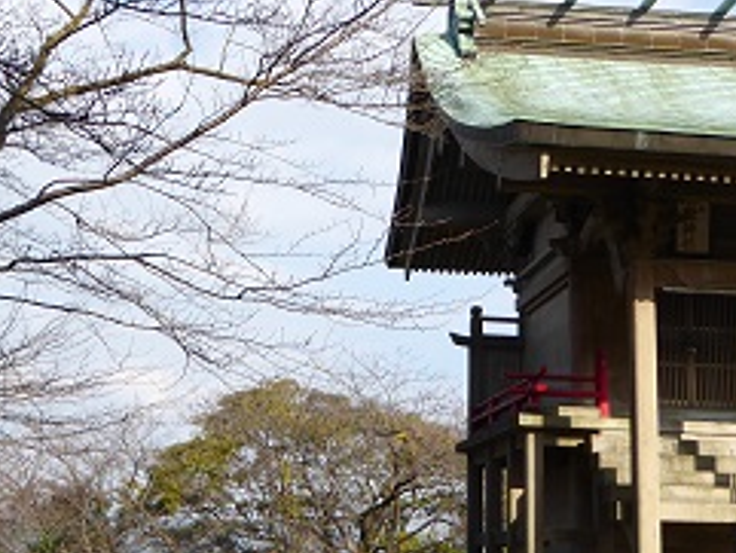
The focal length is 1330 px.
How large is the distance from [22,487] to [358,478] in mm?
6115

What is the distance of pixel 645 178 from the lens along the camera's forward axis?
45.3 feet

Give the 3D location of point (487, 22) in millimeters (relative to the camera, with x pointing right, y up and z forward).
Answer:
(1544, 3319, 17604)

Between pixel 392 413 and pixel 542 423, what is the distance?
32.5 feet

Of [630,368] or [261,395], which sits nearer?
[630,368]

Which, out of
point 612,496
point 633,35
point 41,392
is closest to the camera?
point 41,392

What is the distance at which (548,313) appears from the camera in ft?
57.4

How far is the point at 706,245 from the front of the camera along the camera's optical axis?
51.4ft

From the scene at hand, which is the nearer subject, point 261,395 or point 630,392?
point 630,392

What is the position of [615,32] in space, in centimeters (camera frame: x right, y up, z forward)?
(325, 322, 1787)

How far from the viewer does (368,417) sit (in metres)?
24.6

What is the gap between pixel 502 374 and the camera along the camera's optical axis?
18142 millimetres

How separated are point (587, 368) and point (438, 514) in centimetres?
929

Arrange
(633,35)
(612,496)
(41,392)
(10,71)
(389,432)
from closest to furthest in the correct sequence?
1. (10,71)
2. (41,392)
3. (612,496)
4. (633,35)
5. (389,432)

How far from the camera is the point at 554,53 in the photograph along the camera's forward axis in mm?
17612

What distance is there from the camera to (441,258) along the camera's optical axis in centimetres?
2065

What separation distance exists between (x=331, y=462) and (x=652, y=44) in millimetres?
10293

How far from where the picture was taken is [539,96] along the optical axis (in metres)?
15.8

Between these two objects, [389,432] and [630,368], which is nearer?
[630,368]

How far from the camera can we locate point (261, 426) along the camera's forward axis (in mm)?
24588

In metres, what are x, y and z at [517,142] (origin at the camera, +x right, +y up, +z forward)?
(1.44, 1.30, 13.02)

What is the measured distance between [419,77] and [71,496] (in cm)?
1613

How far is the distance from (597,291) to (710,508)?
2939 millimetres
